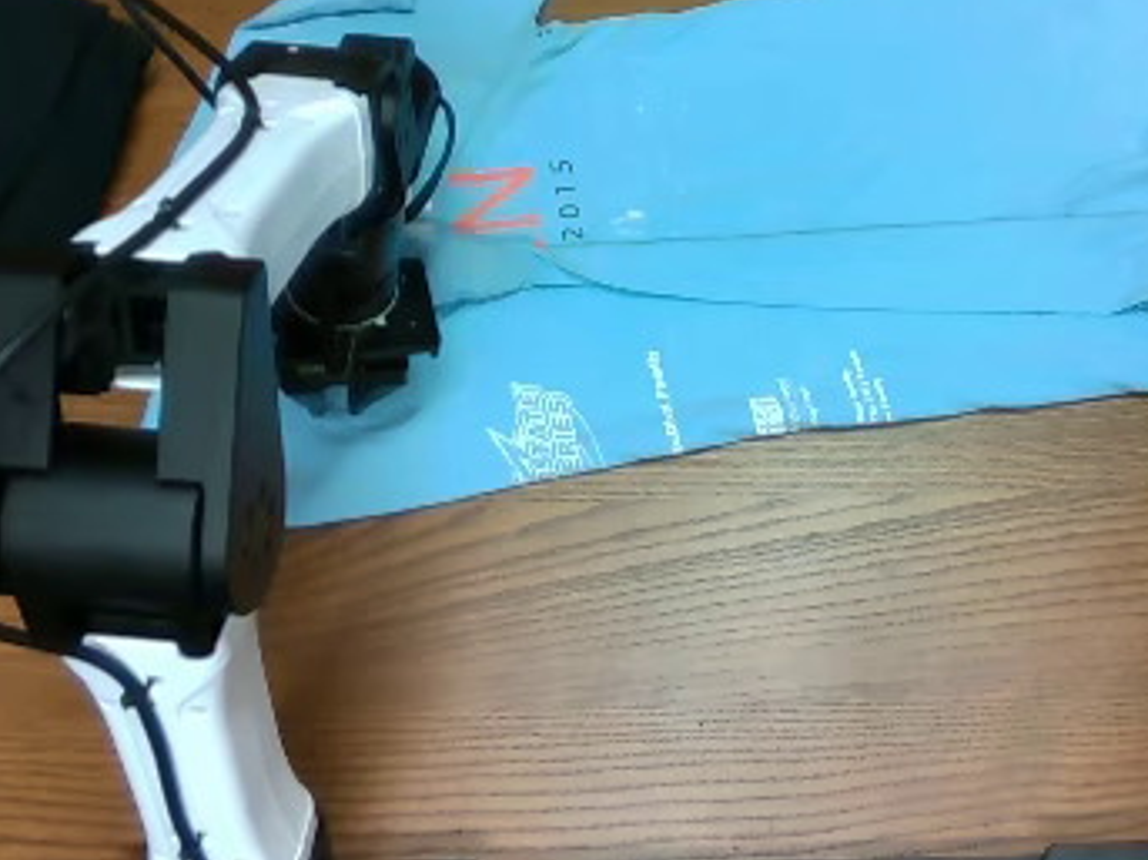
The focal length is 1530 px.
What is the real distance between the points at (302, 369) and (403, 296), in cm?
7.1
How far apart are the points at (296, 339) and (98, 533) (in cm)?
32.1
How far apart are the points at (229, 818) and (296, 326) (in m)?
0.284
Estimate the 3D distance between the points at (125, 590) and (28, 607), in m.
0.040
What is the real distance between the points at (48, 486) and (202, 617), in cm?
6.7
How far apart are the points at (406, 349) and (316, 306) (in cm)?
6.0
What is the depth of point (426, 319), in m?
0.849
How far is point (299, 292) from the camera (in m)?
0.798
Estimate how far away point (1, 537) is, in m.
0.508
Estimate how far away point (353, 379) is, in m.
0.840
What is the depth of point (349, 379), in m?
0.839
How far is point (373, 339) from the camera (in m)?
0.832
